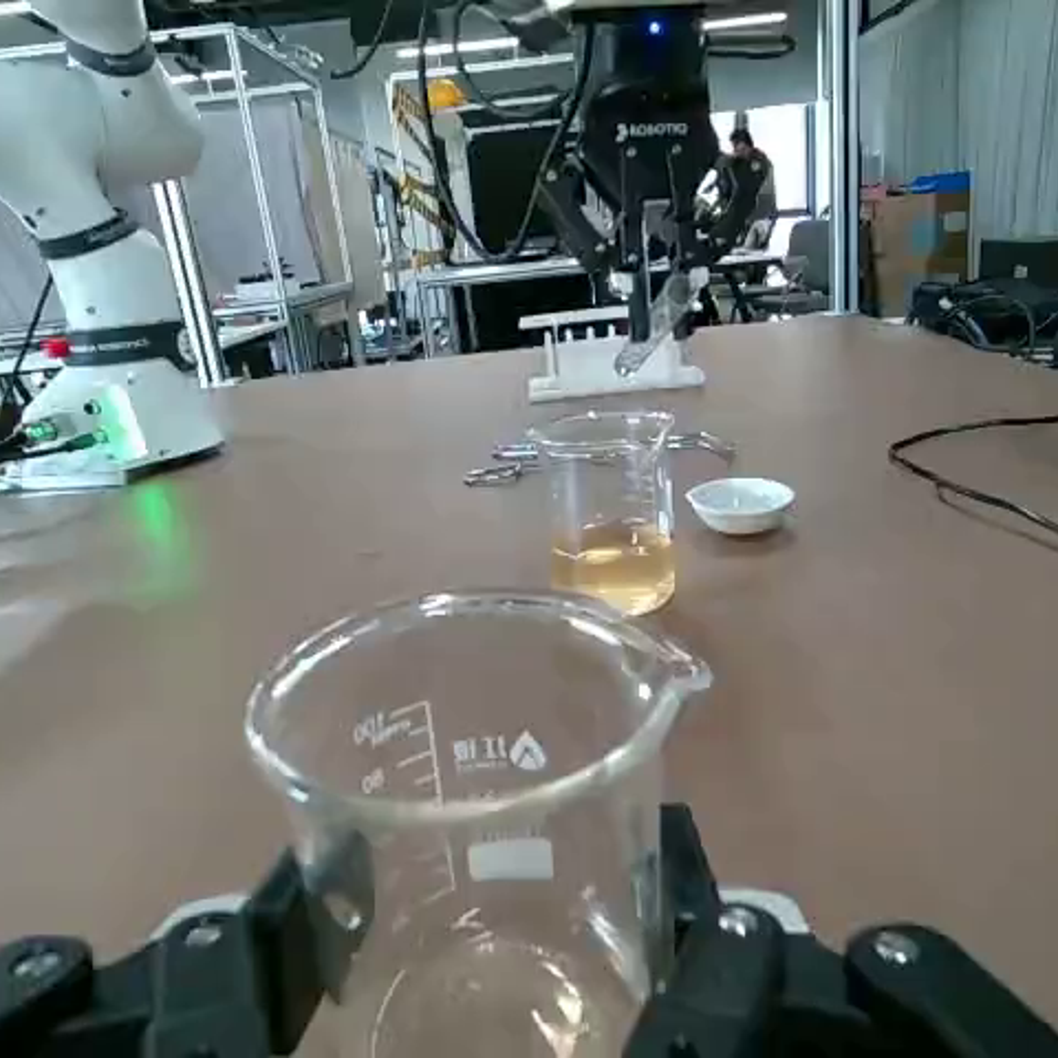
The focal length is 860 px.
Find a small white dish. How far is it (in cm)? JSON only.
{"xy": [735, 505], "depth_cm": 55.0}
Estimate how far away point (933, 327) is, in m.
1.267
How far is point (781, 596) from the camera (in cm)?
46.6
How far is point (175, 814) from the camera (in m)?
0.333
